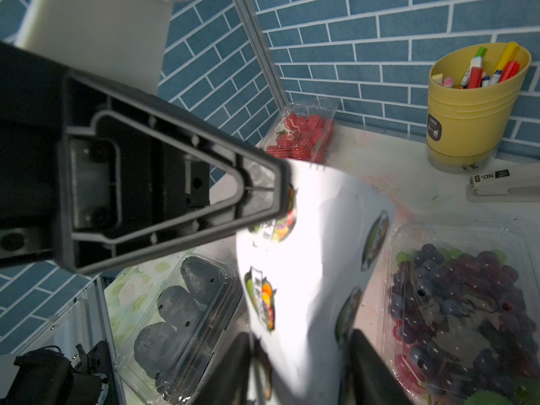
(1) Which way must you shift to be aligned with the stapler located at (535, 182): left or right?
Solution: right
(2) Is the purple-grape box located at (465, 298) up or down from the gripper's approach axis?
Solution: down
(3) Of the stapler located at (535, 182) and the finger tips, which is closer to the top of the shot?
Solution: the stapler located at (535, 182)
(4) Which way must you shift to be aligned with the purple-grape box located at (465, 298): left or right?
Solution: right
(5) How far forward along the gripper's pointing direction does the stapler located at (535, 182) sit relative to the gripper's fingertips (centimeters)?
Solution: 24.6
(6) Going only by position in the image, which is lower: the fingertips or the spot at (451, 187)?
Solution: the fingertips
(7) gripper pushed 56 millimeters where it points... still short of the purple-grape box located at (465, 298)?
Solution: yes
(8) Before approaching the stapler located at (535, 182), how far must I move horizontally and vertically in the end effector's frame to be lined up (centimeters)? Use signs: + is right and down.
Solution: 34.0, 2.3
